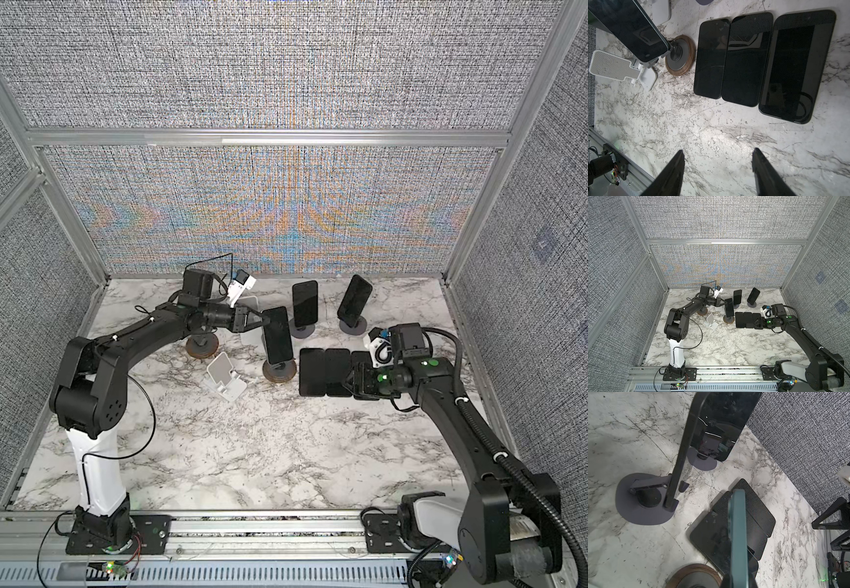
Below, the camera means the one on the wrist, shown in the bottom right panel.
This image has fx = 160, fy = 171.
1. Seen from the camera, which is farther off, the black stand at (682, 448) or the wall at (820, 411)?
wall
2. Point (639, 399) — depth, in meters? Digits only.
0.338
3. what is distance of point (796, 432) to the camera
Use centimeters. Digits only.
58.0
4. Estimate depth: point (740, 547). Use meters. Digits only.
0.070
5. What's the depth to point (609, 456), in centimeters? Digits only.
25.3
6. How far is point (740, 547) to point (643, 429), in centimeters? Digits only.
31.1
